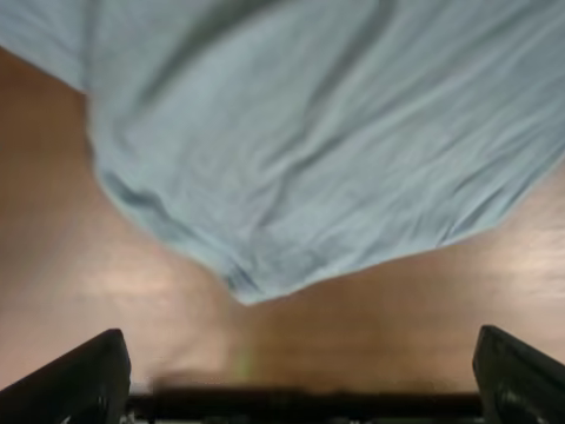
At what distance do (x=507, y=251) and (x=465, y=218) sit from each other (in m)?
0.04

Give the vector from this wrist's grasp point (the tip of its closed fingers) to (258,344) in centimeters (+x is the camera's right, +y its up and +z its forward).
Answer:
(-2.7, -8.9, 26.0)

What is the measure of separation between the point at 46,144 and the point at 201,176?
4.67 inches

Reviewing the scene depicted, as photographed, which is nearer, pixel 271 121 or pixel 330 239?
pixel 271 121

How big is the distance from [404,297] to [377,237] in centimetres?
6.2

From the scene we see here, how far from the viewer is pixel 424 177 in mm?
259

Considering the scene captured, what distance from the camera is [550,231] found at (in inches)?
10.36

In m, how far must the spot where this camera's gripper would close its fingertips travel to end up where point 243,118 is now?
0.19

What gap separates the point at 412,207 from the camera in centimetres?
27.1

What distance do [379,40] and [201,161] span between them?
0.474 ft

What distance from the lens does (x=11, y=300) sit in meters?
0.37

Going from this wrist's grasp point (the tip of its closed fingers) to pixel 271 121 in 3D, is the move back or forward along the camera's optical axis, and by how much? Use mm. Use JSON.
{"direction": "forward", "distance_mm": 164}

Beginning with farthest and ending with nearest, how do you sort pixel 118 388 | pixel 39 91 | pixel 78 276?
pixel 78 276
pixel 39 91
pixel 118 388

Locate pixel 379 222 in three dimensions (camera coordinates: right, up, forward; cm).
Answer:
(7.2, -0.7, 27.9)

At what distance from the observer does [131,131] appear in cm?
27.7

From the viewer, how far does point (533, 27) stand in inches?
8.25

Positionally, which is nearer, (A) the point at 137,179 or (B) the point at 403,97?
(B) the point at 403,97

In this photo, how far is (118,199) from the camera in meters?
0.30

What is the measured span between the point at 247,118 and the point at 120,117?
9.1 cm

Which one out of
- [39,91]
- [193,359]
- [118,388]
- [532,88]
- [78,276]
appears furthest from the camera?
[193,359]

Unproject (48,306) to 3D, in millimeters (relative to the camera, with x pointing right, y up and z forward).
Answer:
(-220, -89, 371)

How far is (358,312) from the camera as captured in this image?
322mm

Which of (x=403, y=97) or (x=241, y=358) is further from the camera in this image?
(x=241, y=358)

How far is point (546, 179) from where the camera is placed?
0.810ft

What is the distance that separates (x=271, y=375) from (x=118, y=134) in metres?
0.26

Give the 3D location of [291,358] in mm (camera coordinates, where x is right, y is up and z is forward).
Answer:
(9, -137, 357)

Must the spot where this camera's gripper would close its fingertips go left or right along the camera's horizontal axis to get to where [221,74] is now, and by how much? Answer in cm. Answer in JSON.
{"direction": "left", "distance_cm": 4.4}
